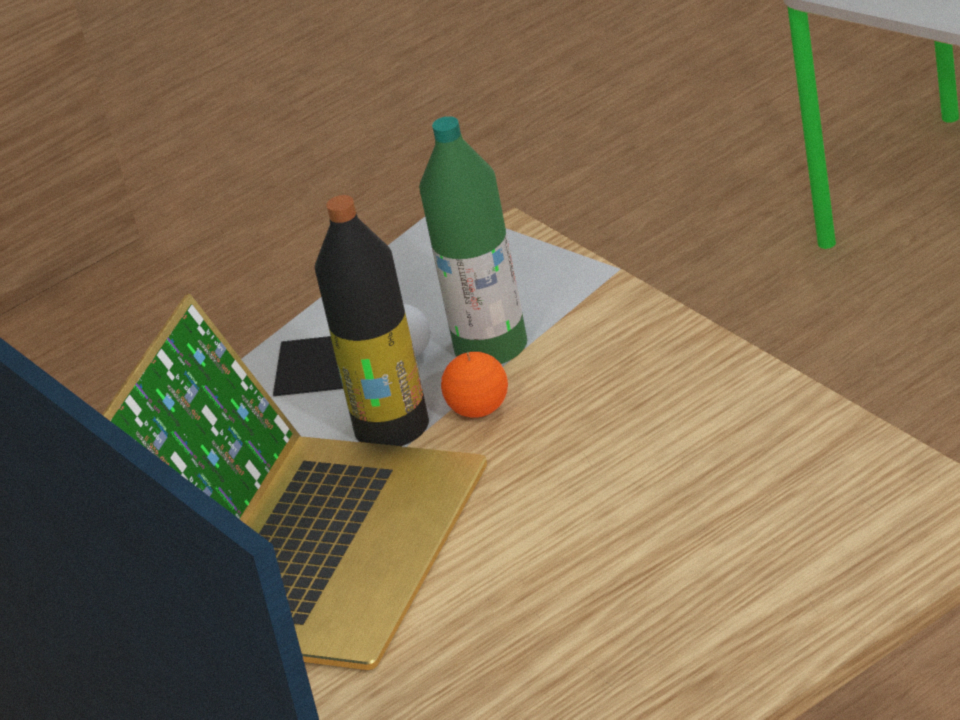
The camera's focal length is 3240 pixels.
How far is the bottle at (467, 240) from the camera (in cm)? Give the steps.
Actual size: about 8.7 cm
Endpoints: (432, 248), (506, 233)
Size in the image = sqrt((506 - 432)^2 + (248 - 233)^2) = 76 px
Distance from the camera = focal length * actual size / size in the image = 3240 * 8.7 / 76 = 370.9 cm
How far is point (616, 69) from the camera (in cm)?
551.2
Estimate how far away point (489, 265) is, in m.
3.70
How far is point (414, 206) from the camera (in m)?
5.28
